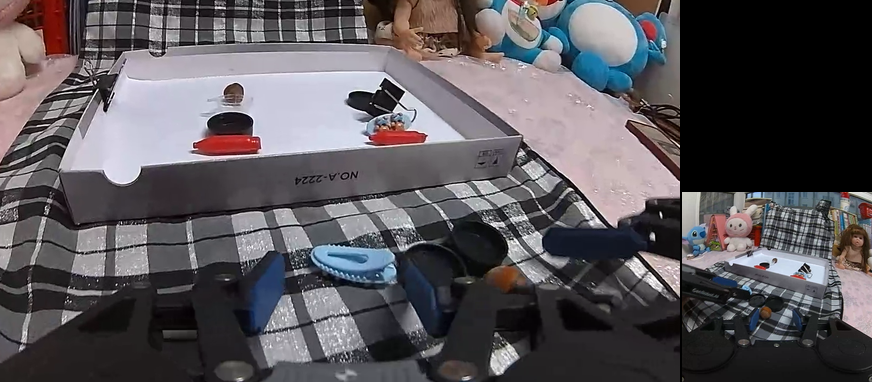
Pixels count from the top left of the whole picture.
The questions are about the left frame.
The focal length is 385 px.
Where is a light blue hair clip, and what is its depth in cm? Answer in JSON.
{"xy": [355, 263], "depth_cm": 17.2}
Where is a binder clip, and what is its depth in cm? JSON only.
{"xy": [107, 87], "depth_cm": 25.1}
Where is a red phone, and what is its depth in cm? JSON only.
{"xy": [671, 152], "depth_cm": 38.7}
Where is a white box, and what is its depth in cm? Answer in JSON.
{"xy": [295, 178], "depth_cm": 20.7}
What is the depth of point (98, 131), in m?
0.227
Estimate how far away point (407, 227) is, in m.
0.210
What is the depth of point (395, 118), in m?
0.301
